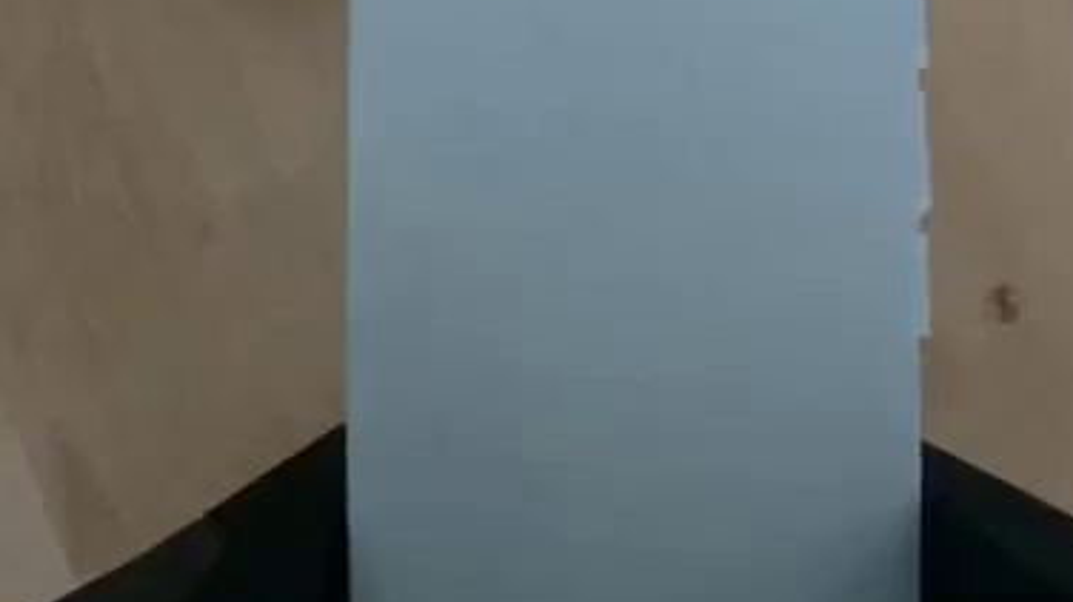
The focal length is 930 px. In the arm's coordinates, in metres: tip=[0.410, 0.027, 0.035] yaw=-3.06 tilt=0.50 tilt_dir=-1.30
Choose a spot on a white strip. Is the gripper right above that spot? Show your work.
White strip: pixel (640, 189)
Going straight down, the gripper lands at: (622, 446)
Gap right in the image ≈ 0.003 m
Gap up in the image ≈ 0.023 m
Image right, in the arm's axes = (cos(yaw), sin(yaw)) = (cos(-3.06), sin(-3.06)) = (-0.997, -0.082)
Image up, in the arm's axes = (-sin(yaw), cos(yaw)) = (0.082, -0.997)
Move = gap right × image right + gap up × image up = 0.003 × (-0.997, -0.082) + 0.023 × (0.082, -0.997) = (-0.001, -0.023) m
Goal = tip + move = (0.410, 0.027) + (-0.001, -0.023) = (0.409, 0.004) m
Distance to move = √((-0.001)² + (-0.023)²) = 0.023 m
Lined up (within 0.02 m)? 0.023 ≥ 0.02, so no
